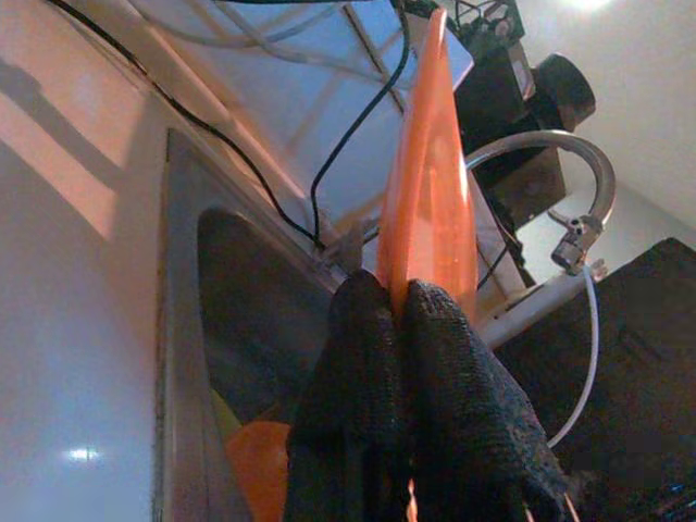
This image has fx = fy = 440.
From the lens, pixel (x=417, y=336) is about 3 inches away.
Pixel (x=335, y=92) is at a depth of 20 inches.
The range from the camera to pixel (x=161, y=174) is 13 inches.
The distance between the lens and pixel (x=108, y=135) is 12 inches.
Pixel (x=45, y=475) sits 5 inches from the camera.
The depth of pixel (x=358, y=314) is 3 inches.
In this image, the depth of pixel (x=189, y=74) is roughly 18 inches.
